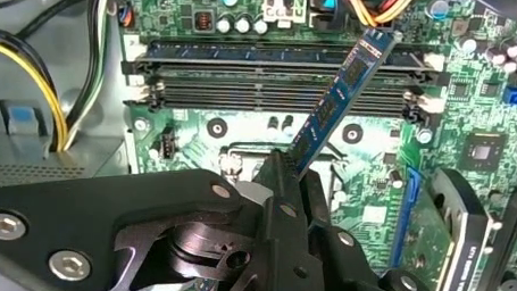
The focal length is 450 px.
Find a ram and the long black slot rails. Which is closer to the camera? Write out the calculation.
Ram: pixel (342, 96), depth ≈ 15.2 cm
Long black slot rails: pixel (280, 89), depth ≈ 23.4 cm
Compare the depths: 15.2 < 23.4
Answer: ram
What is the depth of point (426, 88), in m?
0.225
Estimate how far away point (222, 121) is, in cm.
25.0
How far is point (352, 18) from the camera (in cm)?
21.1
